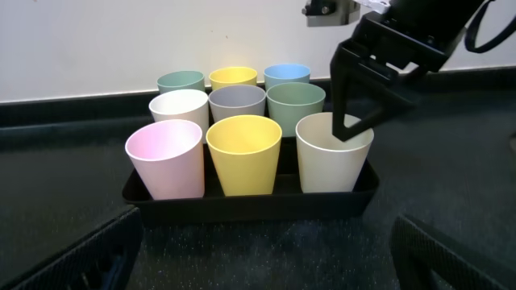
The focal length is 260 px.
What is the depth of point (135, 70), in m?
0.452
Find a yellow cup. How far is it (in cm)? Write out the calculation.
Position in the image: (244, 135)
Edge pixels: (244, 115), (244, 194)
Span in the image = 194 - 115 = 79 px
True span ≈ 8.6 cm
Distance from the camera = focal length · true span / span in the image = 260 · 8.6 / 79 = 28.3 cm
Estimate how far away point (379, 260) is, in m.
0.232
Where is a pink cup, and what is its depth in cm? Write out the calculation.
Position in the image: (164, 146)
Edge pixels: (162, 120), (166, 198)
Span in the image = √((166 - 162)² + (198 - 120)²) = 78 px
True span ≈ 8.5 cm
Distance from the camera = focal length · true span / span in the image = 260 · 8.5 / 78 = 28.3 cm
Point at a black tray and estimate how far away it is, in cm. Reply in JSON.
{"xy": [287, 205], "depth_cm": 26.0}
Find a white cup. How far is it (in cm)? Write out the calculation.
Position in the image: (330, 157)
Edge pixels: (297, 152), (367, 152)
Span in the image = 367 - 297 = 70 px
True span ≈ 6.3 cm
Distance from the camera = focal length · true span / span in the image = 260 · 6.3 / 70 = 23.4 cm
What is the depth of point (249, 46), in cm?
44.4
